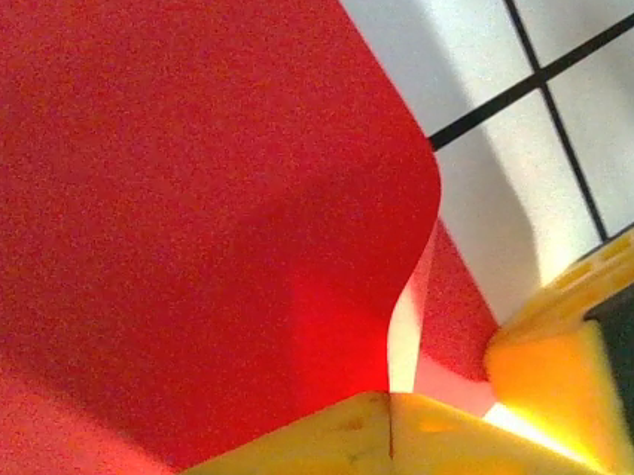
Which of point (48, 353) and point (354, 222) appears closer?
point (48, 353)

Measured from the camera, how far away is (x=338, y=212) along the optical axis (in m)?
0.126

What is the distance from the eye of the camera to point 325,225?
0.409 ft

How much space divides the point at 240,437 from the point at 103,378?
0.092ft

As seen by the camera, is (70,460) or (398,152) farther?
(398,152)

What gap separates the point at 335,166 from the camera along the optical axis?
0.413 feet

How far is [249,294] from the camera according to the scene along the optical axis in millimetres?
117

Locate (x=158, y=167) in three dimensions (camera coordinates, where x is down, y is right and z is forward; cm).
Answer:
(-1.3, -2.9, 11.0)

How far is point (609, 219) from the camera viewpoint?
166 mm

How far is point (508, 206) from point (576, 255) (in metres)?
0.029

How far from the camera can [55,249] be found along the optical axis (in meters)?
0.102

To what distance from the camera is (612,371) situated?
0.108m

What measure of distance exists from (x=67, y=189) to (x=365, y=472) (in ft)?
0.224

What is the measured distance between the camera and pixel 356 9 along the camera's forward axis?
5.07 inches

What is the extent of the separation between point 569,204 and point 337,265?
0.248 ft

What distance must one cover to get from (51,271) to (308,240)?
1.86 inches

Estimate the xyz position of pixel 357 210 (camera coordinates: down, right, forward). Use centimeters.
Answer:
(-0.6, 0.9, 12.8)

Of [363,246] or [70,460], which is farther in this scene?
[363,246]

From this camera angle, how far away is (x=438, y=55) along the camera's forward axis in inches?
5.46

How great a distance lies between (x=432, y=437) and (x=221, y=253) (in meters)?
0.056

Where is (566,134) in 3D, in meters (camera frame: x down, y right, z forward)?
(-0.029, 0.070, 0.159)
